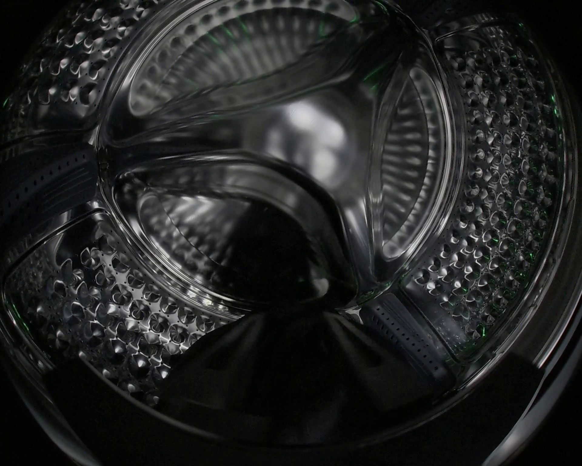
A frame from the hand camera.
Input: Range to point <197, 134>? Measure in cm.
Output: ~10.9 cm
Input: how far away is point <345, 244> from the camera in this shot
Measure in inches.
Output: ~6.8 in
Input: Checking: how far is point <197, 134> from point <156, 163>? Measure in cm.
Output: ~5.6 cm
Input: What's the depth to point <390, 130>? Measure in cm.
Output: ~12.6 cm
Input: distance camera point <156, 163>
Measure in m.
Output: ~0.118 m
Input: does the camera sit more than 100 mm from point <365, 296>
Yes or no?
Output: yes
